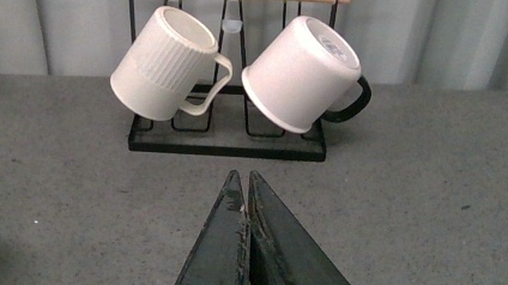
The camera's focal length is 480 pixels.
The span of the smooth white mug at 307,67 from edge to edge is 110 mm.
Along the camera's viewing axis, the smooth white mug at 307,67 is 446 mm out.
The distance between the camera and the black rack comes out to 570 mm.
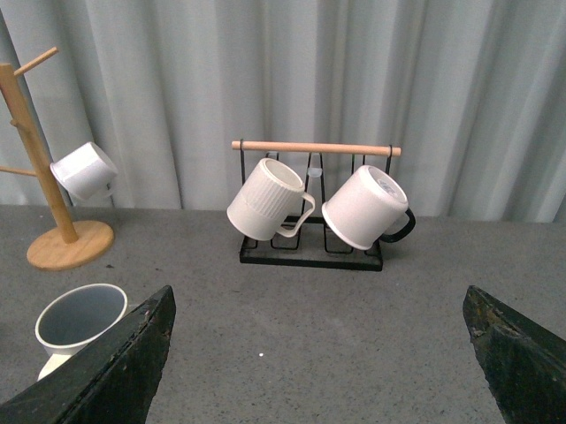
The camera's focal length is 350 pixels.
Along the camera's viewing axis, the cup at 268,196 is 476 mm out.
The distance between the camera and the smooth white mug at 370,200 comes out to 455 mm.
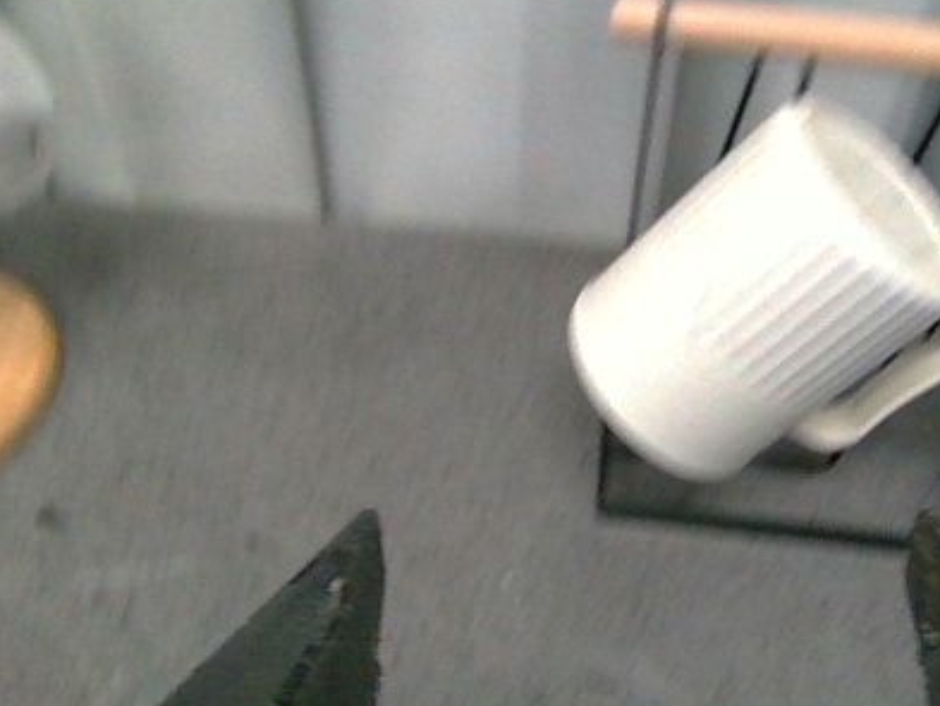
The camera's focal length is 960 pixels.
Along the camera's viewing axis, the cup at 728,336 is 268 mm out.
